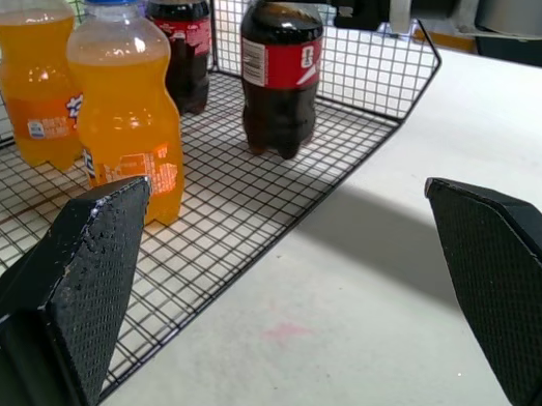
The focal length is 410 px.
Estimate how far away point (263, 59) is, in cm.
28.6
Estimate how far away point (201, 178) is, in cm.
33.3
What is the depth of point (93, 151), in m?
0.231
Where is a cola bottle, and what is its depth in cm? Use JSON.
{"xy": [281, 32], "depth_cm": 27.1}
